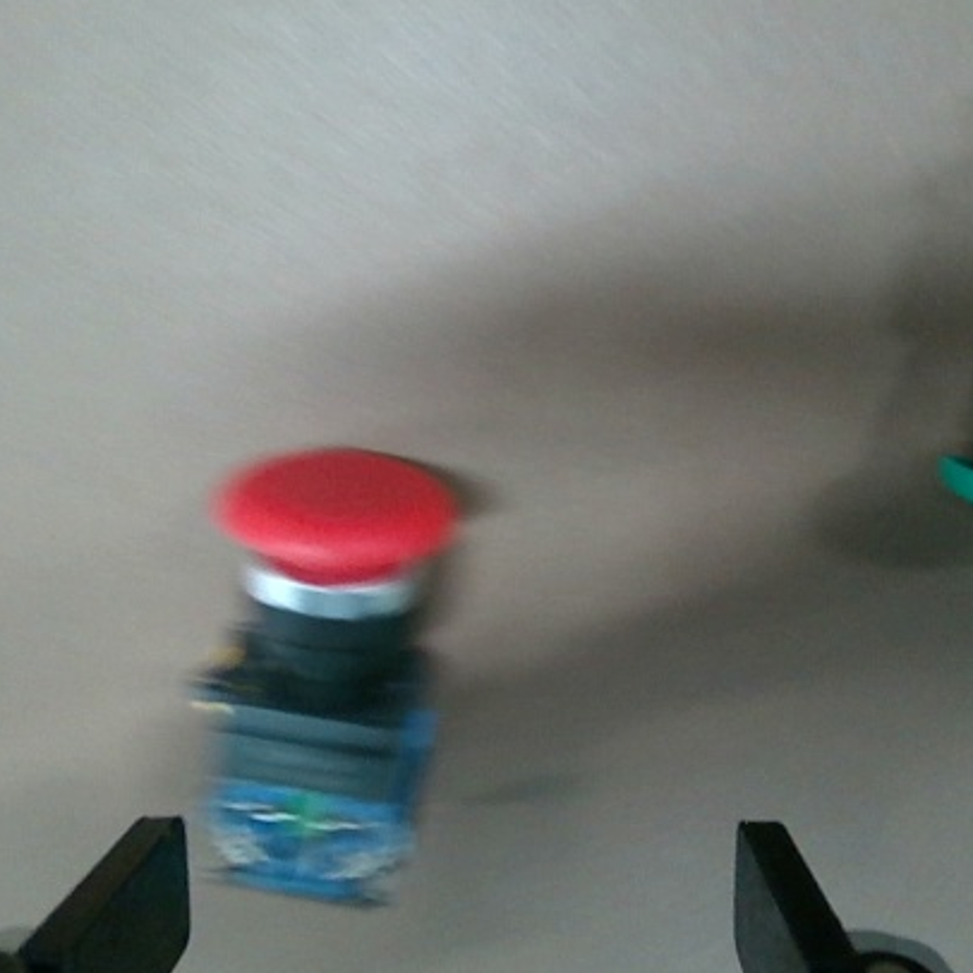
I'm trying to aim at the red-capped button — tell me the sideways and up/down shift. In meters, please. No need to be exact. left 0.02 metres, up 0.03 metres
